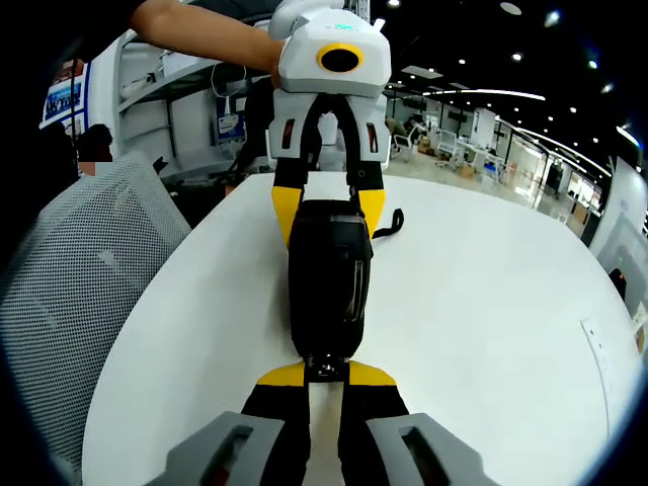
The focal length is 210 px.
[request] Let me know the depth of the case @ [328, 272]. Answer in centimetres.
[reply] ~10.9 centimetres
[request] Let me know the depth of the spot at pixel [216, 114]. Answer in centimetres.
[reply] ~188.4 centimetres
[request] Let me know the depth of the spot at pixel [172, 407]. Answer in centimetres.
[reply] ~9.1 centimetres
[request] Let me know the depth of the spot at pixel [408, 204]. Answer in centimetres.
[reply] ~34.1 centimetres
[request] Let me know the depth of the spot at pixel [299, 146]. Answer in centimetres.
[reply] ~14.0 centimetres
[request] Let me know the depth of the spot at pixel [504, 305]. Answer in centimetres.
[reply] ~16.6 centimetres
